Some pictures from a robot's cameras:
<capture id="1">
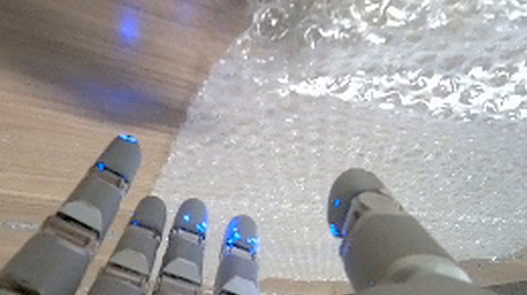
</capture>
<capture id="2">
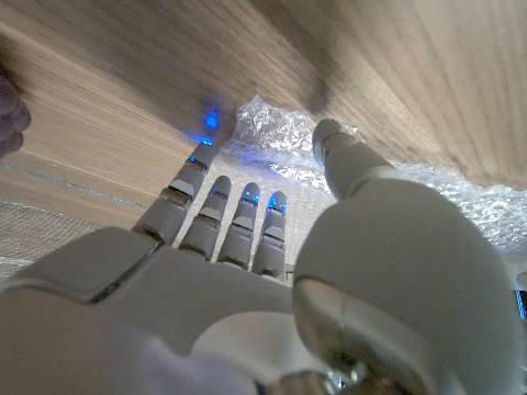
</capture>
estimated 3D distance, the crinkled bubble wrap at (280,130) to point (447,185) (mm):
143
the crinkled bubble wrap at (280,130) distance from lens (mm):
153
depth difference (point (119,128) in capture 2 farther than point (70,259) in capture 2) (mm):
107
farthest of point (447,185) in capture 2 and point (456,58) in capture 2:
point (447,185) in capture 2
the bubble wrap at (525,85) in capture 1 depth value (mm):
211
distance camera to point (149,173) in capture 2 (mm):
223
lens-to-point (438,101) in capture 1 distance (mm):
217
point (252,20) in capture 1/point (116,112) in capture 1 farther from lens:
point (116,112) in capture 1
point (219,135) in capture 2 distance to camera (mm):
162
